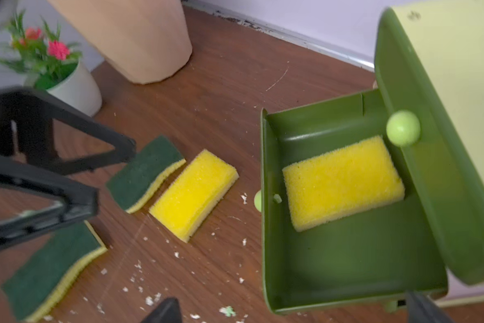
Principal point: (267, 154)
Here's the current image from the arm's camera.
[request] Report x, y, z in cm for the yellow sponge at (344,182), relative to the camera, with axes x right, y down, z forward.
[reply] [6.8, 2.9, 29.8]
